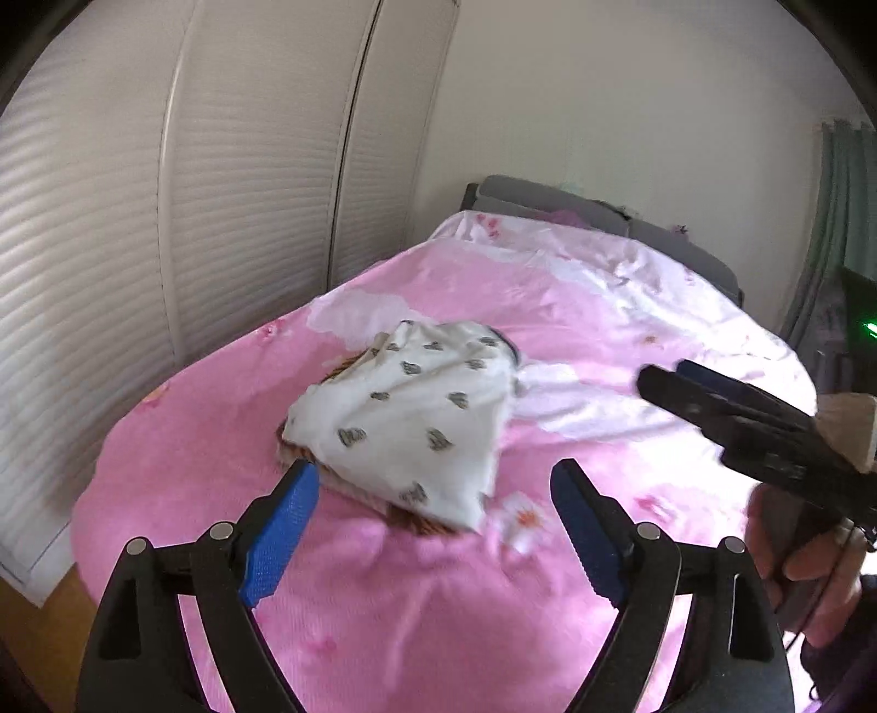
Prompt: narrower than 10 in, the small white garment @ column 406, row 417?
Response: Yes

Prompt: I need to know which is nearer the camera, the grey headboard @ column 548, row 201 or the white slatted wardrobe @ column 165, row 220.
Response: The white slatted wardrobe

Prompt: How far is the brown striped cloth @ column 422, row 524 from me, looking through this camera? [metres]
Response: 0.267 m

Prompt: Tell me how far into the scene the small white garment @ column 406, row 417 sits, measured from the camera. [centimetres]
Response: 28.0 cm

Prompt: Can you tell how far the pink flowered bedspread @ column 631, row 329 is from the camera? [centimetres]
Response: 59.8 cm

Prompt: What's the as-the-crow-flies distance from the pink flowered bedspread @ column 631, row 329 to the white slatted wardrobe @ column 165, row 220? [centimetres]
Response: 112.7 cm

